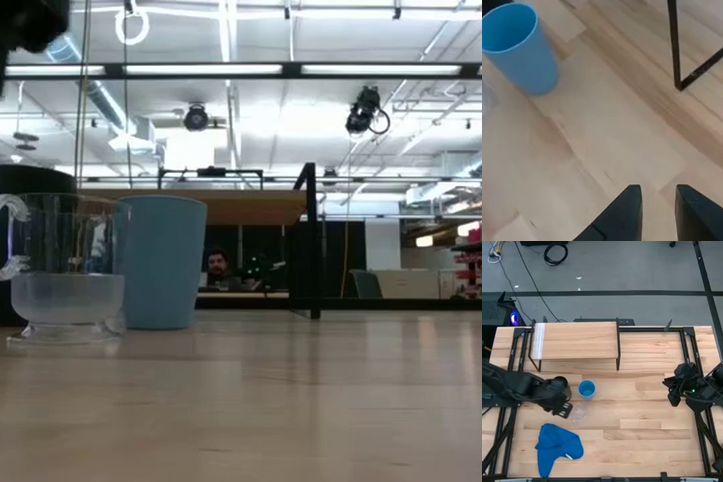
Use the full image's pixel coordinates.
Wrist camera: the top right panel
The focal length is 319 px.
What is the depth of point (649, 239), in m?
0.338
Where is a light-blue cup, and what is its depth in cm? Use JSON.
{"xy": [519, 47], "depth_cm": 35.5}
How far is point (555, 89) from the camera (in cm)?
44.7
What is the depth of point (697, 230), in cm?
7.8
